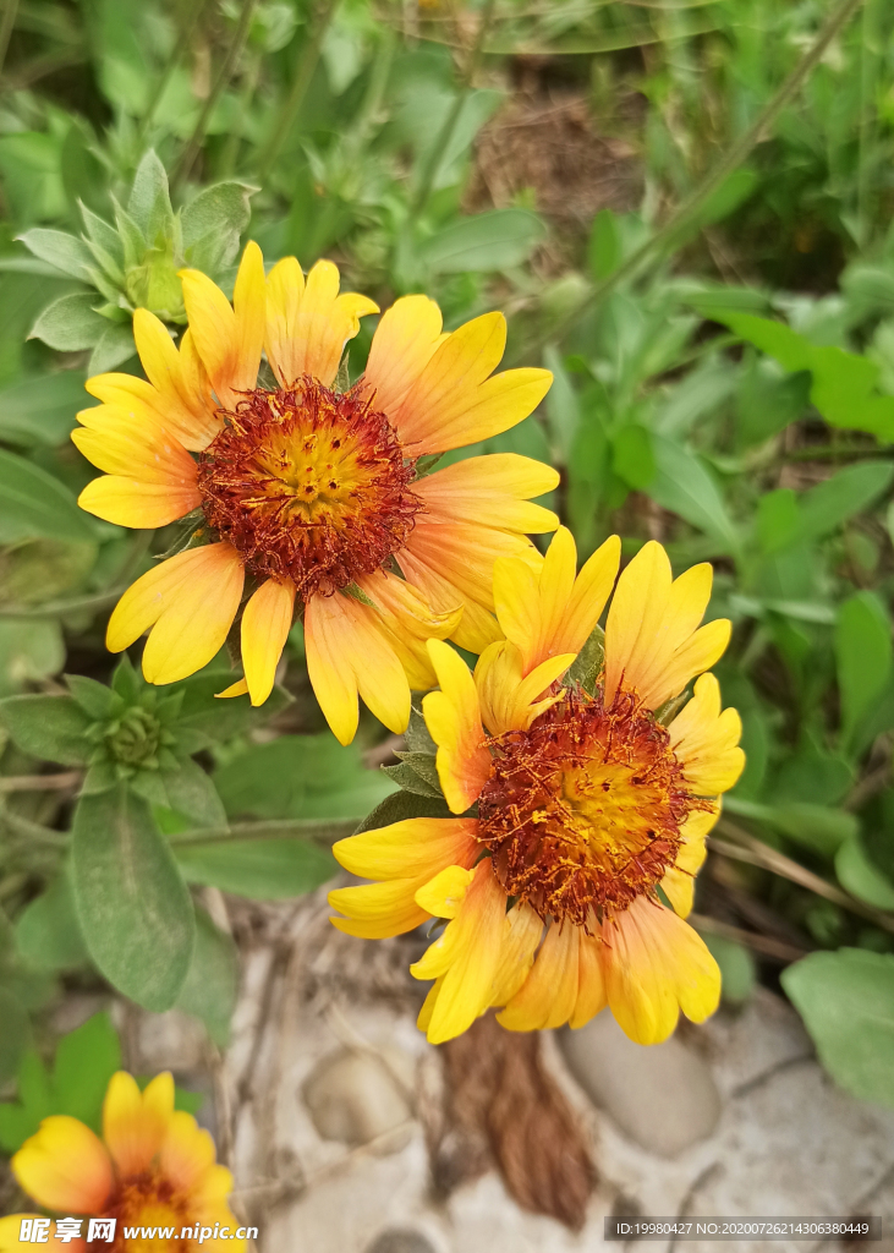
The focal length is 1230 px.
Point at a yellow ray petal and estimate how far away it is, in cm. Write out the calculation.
Location: (466, 956)
Opposite edges: (440, 1043), (488, 858)
Span in the image = √((488 − 440)² + (1043 − 858)²) = 191 px
Physical span ≈ 2.3 cm
Depth = focal length × physical span / span in the image = 1230 × 2.3 / 191 = 14.8 cm
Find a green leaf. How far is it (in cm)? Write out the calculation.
Location: (130, 897)
Opposite edges: (103, 792), (160, 1010)
Span in the image = √((160 − 103)² + (1010 − 792)²) = 225 px
Physical span ≈ 3.2 cm
Depth = focal length × physical span / span in the image = 1230 × 3.2 / 225 = 17.5 cm
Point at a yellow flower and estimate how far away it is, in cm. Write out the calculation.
Location: (563, 805)
Opposite edges: (510, 1028), (645, 546)
Span in the image = √((645 − 510)² + (1028 − 546)²) = 501 px
Physical span ≈ 6.5 cm
Depth = focal length × physical span / span in the image = 1230 × 6.5 / 501 = 16.0 cm
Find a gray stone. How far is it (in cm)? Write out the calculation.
Location: (643, 1085)
Opposite edges: (563, 1032), (713, 1131)
Span in the image = √((713 − 563)² + (1131 − 1032)²) = 180 px
Physical span ≈ 3.5 cm
Depth = focal length × physical span / span in the image = 1230 × 3.5 / 180 = 23.9 cm
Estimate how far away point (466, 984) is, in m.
0.147
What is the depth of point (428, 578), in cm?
16.9
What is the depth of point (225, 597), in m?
0.156
